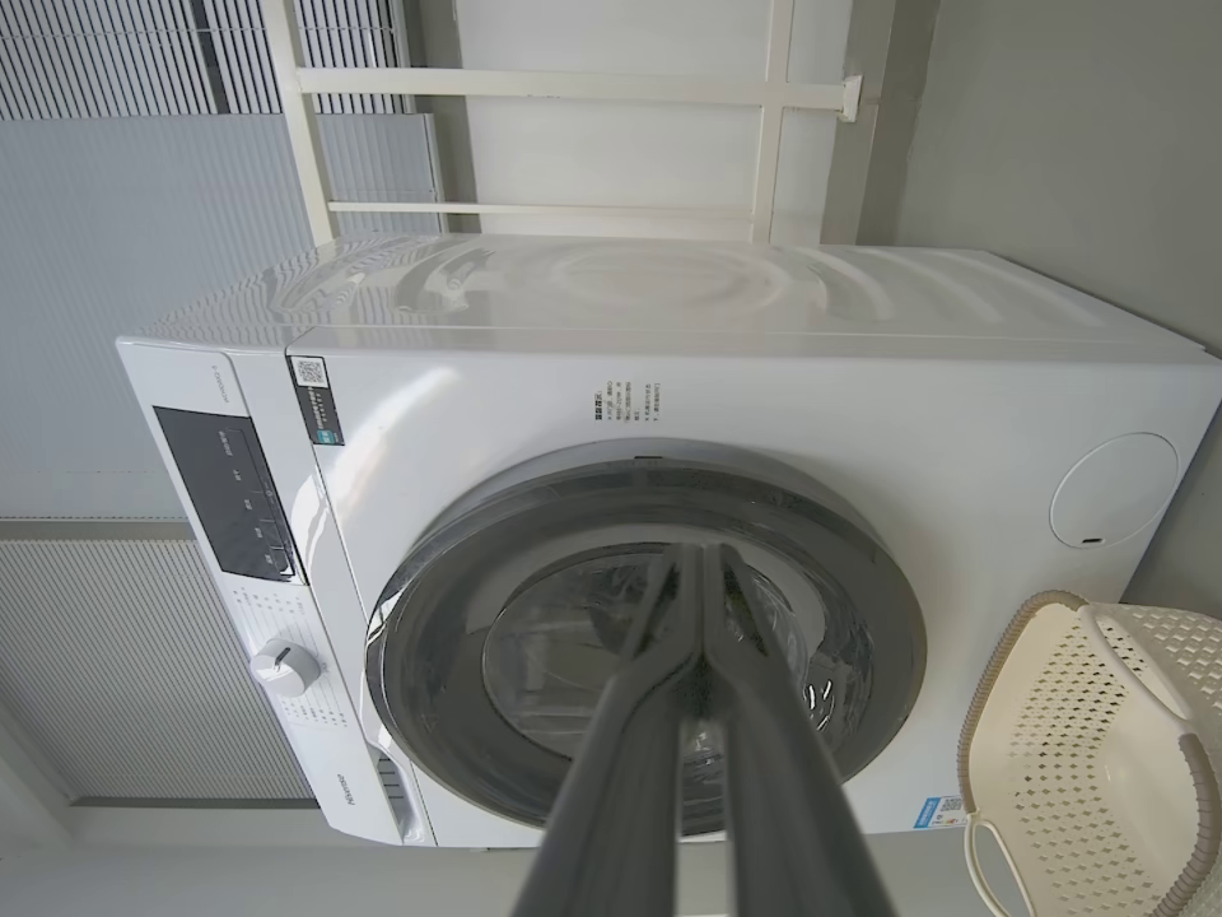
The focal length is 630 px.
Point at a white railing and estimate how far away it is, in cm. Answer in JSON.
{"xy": [770, 93], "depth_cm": 100.4}
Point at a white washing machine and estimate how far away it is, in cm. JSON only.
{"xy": [465, 415], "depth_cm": 41.8}
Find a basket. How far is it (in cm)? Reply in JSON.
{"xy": [1161, 781], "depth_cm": 54.1}
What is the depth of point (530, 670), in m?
0.543
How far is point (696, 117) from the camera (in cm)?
107.1
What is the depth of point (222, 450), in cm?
43.0
